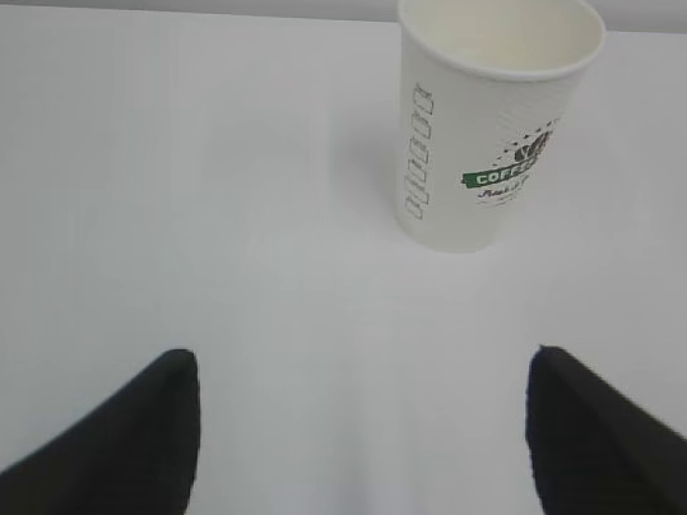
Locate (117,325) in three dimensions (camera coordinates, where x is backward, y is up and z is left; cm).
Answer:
(-27.7, -2.9, 9.8)

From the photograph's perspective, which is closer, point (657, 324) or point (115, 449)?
point (115, 449)

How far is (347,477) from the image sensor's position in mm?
240

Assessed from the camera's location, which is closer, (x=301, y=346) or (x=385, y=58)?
(x=301, y=346)

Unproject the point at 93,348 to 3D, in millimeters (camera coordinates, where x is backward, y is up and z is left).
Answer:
(-269, -38, 105)

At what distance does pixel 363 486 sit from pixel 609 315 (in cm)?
14.7

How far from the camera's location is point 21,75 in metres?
0.40

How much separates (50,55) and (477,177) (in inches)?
11.90

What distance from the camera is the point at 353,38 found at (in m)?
0.46

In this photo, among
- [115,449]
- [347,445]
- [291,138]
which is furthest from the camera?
[291,138]

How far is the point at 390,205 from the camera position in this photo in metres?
0.34

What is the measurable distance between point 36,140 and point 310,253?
6.78 inches

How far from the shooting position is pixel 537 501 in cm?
23.8

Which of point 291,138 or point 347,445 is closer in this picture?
point 347,445

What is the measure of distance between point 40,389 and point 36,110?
0.632 ft

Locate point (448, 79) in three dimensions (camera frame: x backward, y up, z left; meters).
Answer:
(-0.238, 0.068, -0.040)

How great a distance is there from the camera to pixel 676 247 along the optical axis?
13.19 inches

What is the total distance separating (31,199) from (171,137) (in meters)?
0.08

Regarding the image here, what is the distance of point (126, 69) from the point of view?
40.9 cm

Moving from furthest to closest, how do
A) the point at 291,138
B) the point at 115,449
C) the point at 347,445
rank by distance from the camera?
the point at 291,138
the point at 347,445
the point at 115,449

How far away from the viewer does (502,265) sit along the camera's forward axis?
318mm

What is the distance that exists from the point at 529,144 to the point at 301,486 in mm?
165

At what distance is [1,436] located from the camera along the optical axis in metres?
0.24
